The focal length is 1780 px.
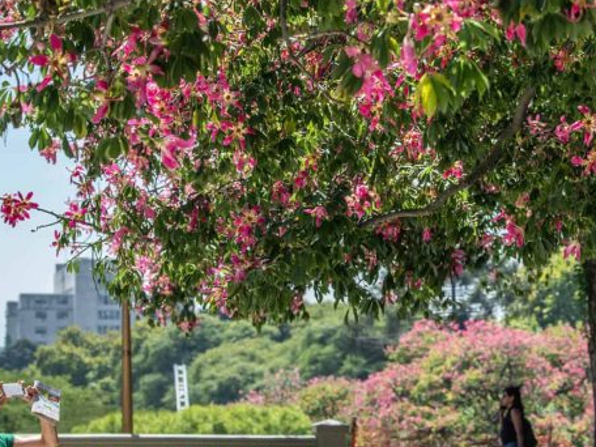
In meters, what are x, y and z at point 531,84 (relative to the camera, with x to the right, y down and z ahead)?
(1.67, -1.00, 12.70)

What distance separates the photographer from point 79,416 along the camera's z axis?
57.5 metres

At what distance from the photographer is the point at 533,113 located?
13865 millimetres

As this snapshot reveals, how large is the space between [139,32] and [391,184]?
5.19m

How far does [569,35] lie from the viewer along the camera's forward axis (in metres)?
7.29

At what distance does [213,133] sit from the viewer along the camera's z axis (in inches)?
486

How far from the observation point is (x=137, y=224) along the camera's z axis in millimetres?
13785

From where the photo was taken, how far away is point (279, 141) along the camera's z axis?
41.3 ft

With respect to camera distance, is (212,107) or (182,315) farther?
(182,315)

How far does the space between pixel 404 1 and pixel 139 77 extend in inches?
54.8

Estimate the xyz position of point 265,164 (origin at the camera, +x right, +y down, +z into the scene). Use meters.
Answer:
(-0.23, -0.42, 12.57)

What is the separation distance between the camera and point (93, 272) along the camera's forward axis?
14.8 metres

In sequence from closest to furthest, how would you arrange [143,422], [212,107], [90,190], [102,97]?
[102,97]
[212,107]
[90,190]
[143,422]

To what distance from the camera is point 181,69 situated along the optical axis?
832 cm

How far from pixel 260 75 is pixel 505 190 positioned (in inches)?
76.2

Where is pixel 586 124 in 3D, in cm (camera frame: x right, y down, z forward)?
(198, -68, 1218)

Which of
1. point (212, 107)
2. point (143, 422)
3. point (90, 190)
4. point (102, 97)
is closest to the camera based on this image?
point (102, 97)

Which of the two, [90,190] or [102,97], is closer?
[102,97]

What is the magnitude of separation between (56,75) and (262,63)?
412 cm

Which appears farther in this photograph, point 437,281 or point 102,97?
point 437,281

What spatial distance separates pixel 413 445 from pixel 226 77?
32339 mm

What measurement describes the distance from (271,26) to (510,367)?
35373 millimetres

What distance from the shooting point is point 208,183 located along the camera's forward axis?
13.1 metres
